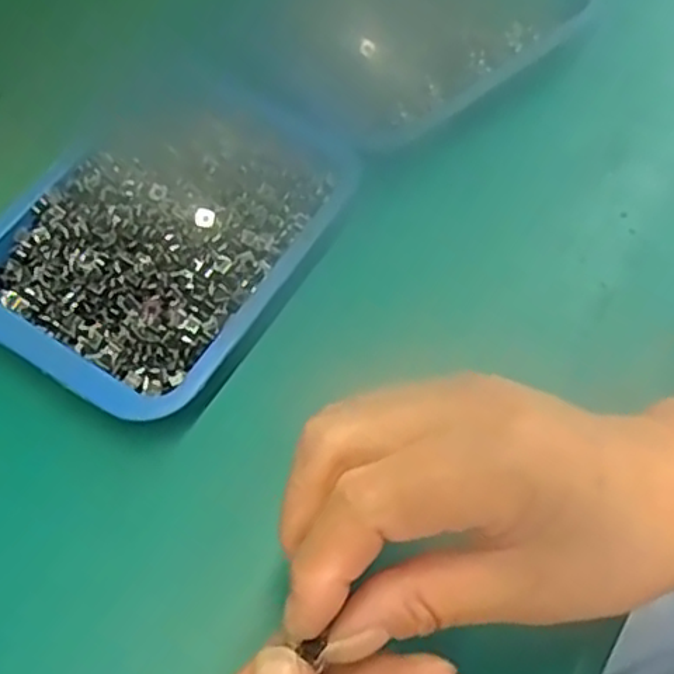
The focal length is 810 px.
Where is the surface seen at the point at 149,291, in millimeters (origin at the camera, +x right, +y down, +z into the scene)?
(-73, -18, 317)

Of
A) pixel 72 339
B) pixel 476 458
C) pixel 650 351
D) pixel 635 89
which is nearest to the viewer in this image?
pixel 476 458

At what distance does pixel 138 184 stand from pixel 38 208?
0.158 feet

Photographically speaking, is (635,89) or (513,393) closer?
(513,393)

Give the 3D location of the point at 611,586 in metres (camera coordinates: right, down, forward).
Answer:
(0.071, 0.065, 0.212)

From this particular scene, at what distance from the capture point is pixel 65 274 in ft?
1.076

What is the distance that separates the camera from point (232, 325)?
0.322 metres

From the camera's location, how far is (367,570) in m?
0.205

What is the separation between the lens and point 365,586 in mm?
205

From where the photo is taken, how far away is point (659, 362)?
1.146 ft

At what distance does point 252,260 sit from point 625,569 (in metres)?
0.187

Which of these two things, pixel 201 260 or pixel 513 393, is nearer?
pixel 513 393

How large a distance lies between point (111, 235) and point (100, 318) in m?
0.035

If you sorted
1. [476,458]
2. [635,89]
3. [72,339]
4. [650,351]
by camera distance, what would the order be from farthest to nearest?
[635,89] → [650,351] → [72,339] → [476,458]

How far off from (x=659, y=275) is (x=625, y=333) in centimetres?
3.2

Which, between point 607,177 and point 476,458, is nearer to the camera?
point 476,458

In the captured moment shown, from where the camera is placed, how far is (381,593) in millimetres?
206

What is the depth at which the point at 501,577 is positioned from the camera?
0.206 meters

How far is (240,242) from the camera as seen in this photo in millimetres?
334

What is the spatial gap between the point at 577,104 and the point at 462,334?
123 millimetres

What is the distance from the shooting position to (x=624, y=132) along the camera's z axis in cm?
39.4

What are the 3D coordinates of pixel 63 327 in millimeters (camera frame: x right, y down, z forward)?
(-108, -4, 319)

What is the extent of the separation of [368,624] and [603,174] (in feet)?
0.841
